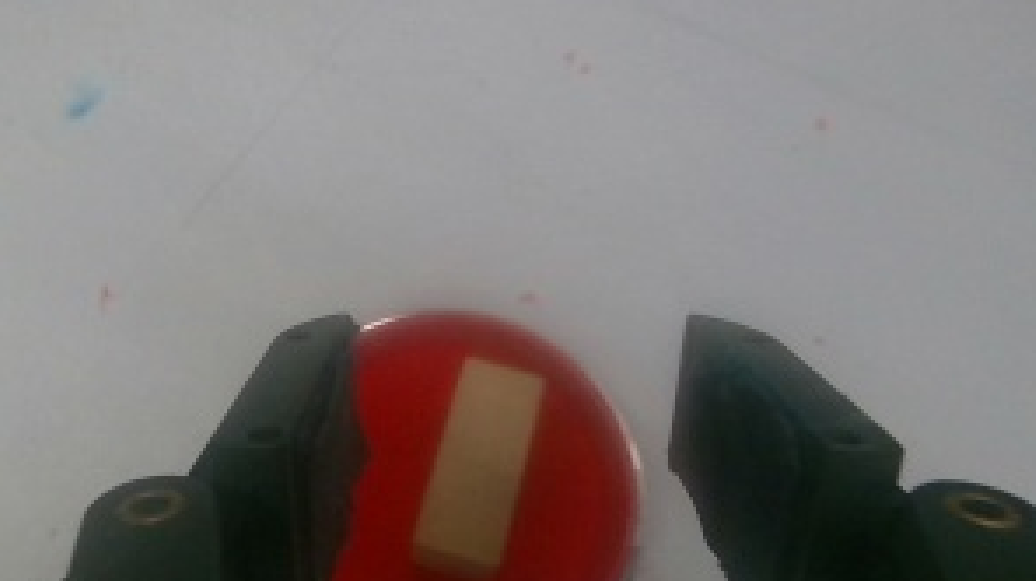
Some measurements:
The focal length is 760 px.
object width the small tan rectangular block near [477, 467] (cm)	1.4
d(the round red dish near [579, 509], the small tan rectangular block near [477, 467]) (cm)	3.1
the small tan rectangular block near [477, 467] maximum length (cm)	3.8
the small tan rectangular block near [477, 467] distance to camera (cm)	13.1
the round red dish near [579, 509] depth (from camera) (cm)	15.1
